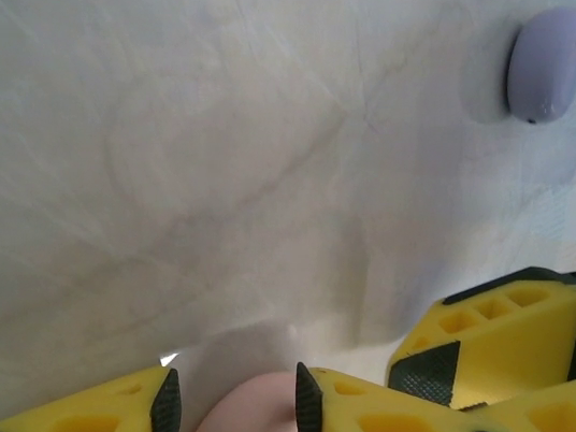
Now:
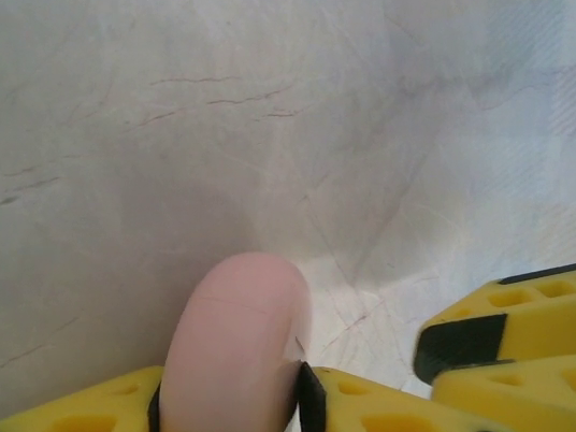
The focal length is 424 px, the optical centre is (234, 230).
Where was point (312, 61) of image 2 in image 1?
[491, 199]
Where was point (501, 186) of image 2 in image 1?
[558, 248]
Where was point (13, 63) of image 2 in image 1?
[417, 230]
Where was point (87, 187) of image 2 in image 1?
[422, 278]
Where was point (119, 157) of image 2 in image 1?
[431, 263]
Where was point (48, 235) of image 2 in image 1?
[410, 300]
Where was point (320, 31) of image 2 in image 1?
[497, 182]
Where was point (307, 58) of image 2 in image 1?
[490, 198]
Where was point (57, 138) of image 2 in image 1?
[420, 258]
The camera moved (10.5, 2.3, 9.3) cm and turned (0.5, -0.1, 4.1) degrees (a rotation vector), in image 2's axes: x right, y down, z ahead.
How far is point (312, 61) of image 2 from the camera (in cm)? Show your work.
In image 1: (491, 199)
Lens distortion: small
Corrected for the turn = (491, 199) rotated by (-0.5, 0.1, -4.1) degrees = (489, 184)
Shift in x = 489 − 312 = 177 px
Pixels from centre = 489 − 234 = 255 px
Depth = (focal length × move right − pixels from centre × move ahead) / shift = (424 × 10.5 − 255 × 9.3) / 177 = (4452 − 2371.5) / 177 = 2080.5 / 177 = 11.8 cm
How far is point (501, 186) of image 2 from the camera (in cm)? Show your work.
In image 1: (558, 248)
Lens distortion: small
Corrected for the turn = (558, 248) rotated by (-0.5, 0.1, -4.1) degrees = (560, 228)
Shift in x = 560 − 501 = 59 px
Pixels from centre = 560 − 234 = 326 px
Depth = (focal length × move right − pixels from centre × move ahead) / shift = (424 × 10.5 − 326 × 9.3) / 59 = (4452 − 3031.8) / 59 = 1420.2 / 59 = 24.1 cm
